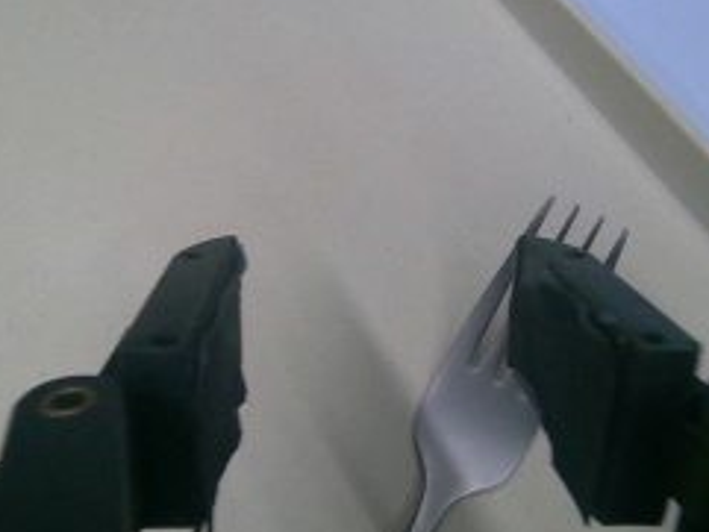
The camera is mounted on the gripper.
**Question:** What's the as-the-crow-flies distance from the spot at pixel (445, 327) to the fork at (463, 424)? [cm] Answer in a sentence.
**Answer:** The estimated distance from the fork at (463, 424) to the spot at pixel (445, 327) is 2.2 centimeters.

**Question:** How far is the spot at pixel (445, 327) from where the picture was taken? [cm] Answer in a sentence.
**Answer:** Measured from the camera, the spot at pixel (445, 327) is 15.2 centimeters away.

**Question:** How far does the fork at (463, 424) lie from the point of view of this shot? [cm] Answer in a sentence.
**Answer:** The range from the camera to the fork at (463, 424) is 14.4 centimeters.

**Question:** Is the distance from the camera to the spot at pixel (410, 83) smaller than the distance from the camera to the spot at pixel (10, 404)?
**Answer:** No.

**Question:** the depth at the spot at pixel (369, 457)? [cm] Answer in a sentence.
**Answer:** Measured from the camera, the spot at pixel (369, 457) is 14.2 centimeters away.

